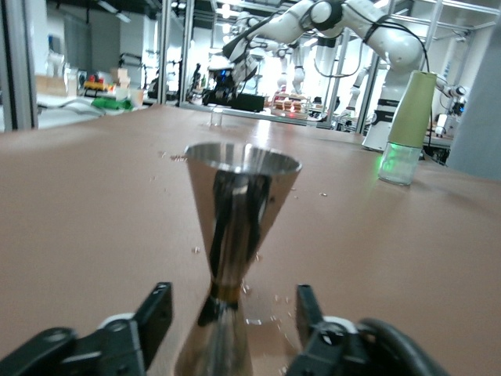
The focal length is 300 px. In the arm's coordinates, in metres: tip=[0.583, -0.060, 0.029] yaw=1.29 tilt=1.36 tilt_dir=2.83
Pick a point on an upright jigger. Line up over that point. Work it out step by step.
Upright jigger: pixel (239, 234)
Spot straight below the gripper: (228, 350)
Error right in the image ~ -0.002 m
Error up in the image ~ -0.029 m (as if seen from straight overhead; perspective puts the point's pixel above the landing spot)
Image right, in the arm's axes = (cos(yaw), sin(yaw)) = (cos(1.29), sin(1.29)) = (0.277, 0.961)
Image up, in the arm's axes = (-sin(yaw), cos(yaw)) = (-0.961, 0.277)
Move = error right * image right + error up * image up = -0.002 * (0.277, 0.961) + (-0.029) * (-0.961, 0.277) = (0.027, -0.010) m
New position = tip + move = (0.583, -0.060) + (0.027, -0.010) = (0.610, -0.070) m
Distance to move = sqrt(0.027**2 + (-0.010)**2) = 0.029 m
Already lined up (within 0.02 m)? 0.029 >= 0.02, so no
